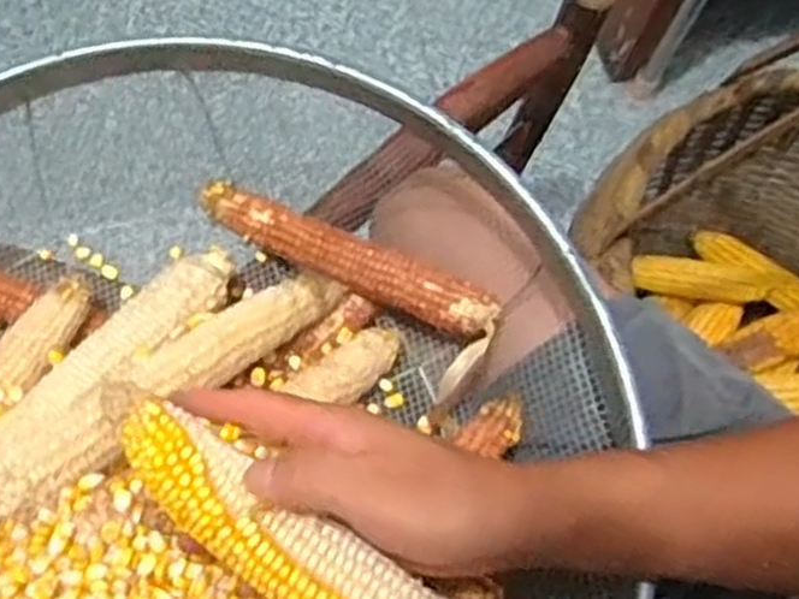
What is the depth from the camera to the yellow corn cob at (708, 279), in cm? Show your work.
Edge pixels: (631, 269), (769, 289)
Actual size across the view ≈ 14.3 cm
Apparent size = √((769 - 631)² + (289 - 269)²) = 139 px
Focal length ≈ 900 px
Depth = focal length · actual size / apparent size = 900 · 14.3 / 139 = 92.6 cm
